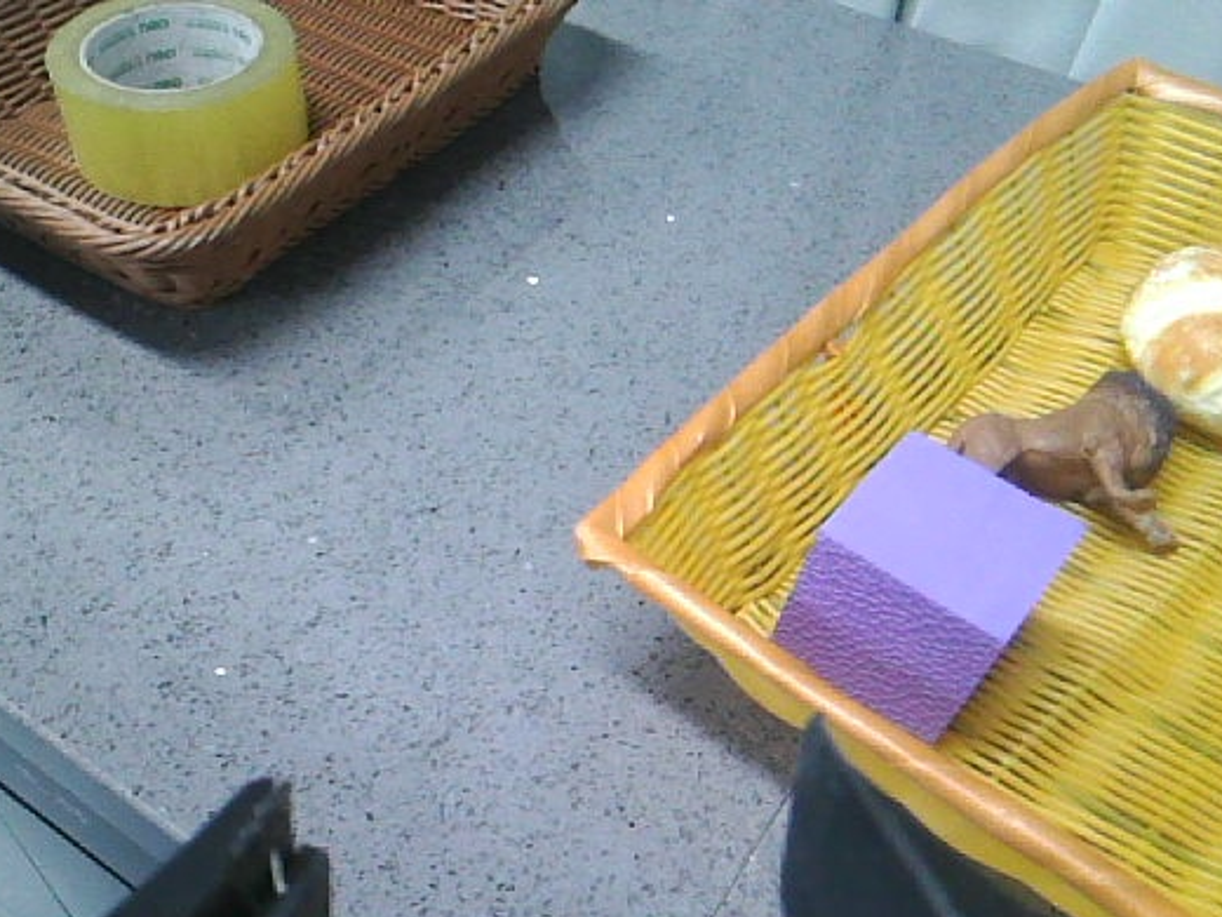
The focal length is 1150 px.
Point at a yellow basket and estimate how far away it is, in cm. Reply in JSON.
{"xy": [1110, 770], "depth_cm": 36.3}
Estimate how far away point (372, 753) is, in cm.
37.0
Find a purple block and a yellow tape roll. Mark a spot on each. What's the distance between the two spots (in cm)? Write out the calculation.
Purple block: at (934, 563), depth: about 33.1 cm
Yellow tape roll: at (182, 95), depth: about 50.1 cm
Difference across the image: about 33.0 cm
Depth difference = 50.1 - 33.1 = 17.0 cm
Straight-line distance = sqrt(difference across the image^2 + depth difference^2) = sqrt(33.0^2 + 17.0^2) = 37.1 cm
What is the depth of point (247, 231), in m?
0.464
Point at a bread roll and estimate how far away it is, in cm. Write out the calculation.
Location: (1204, 316)
Opposite edges: (1203, 248), (1203, 429)
Apparent size = 429 - 248 = 181 px
True size: about 7.2 cm
Depth = focal length * true size / apparent size = 1150 * 7.2 / 181 = 45.7 cm
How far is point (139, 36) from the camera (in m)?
0.552
